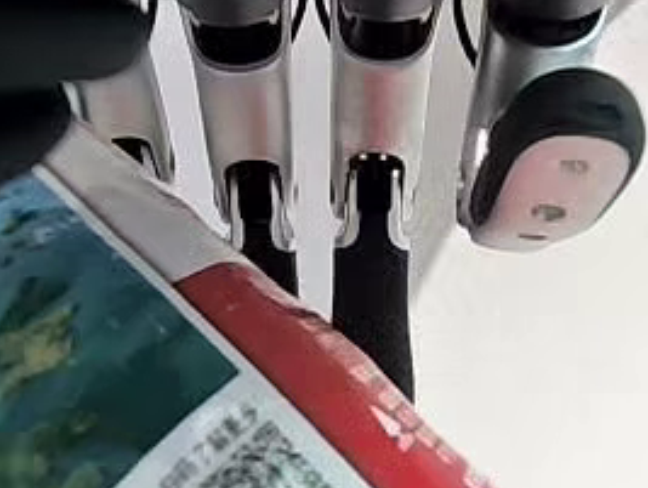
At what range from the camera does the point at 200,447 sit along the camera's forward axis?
0.210ft

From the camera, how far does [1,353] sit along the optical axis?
7.1 cm

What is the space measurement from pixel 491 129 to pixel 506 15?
2.3cm

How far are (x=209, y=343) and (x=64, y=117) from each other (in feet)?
0.084

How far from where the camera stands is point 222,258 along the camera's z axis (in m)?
0.079

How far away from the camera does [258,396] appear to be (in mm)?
67

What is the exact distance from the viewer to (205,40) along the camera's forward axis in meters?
0.123

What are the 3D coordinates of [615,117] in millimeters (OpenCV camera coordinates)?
(39, -17, 98)

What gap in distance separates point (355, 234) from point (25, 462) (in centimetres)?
8.5

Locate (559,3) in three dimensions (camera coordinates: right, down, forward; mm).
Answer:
(29, -29, 88)

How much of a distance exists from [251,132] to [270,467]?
0.083 metres

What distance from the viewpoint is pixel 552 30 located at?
94mm

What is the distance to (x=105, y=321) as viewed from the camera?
0.234 feet

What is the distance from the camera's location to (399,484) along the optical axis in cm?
6.5

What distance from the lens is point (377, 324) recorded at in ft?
0.424

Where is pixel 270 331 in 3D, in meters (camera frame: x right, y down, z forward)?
(-0.005, 0.009, 0.072)
